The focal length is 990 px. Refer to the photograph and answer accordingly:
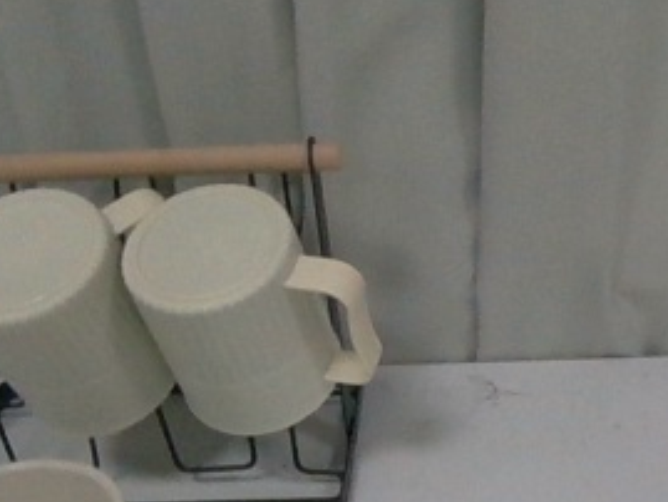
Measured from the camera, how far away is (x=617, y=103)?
51.8 cm

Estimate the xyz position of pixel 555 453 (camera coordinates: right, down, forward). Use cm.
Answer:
(12.3, 11.3, 53.4)

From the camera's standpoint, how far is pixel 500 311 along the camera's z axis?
23.65 inches

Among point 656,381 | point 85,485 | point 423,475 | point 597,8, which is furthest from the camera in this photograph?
point 656,381

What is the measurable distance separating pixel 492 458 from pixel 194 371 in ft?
0.601

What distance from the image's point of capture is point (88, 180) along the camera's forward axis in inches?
20.02

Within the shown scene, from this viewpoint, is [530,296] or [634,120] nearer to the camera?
[634,120]

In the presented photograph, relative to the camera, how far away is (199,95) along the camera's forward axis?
540 mm

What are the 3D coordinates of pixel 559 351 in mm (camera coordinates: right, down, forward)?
(144, 64, 617)

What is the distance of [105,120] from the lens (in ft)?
1.819

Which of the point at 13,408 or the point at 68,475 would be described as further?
the point at 13,408

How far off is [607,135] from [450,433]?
18.9 cm

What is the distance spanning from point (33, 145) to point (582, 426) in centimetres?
33.7

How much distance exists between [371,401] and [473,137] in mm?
172

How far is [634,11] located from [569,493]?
0.250m

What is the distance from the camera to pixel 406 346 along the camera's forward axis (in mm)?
627

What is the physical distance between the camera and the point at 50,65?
1.760 ft

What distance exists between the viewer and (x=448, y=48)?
521 mm

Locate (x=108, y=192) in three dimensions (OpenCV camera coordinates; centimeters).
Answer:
(-11.3, -2.8, 53.5)

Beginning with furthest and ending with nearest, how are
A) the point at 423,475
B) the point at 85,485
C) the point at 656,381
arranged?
the point at 656,381
the point at 423,475
the point at 85,485

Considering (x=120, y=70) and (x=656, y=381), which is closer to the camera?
(x=120, y=70)

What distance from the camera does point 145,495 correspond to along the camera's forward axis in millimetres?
537

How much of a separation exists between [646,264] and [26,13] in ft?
1.175
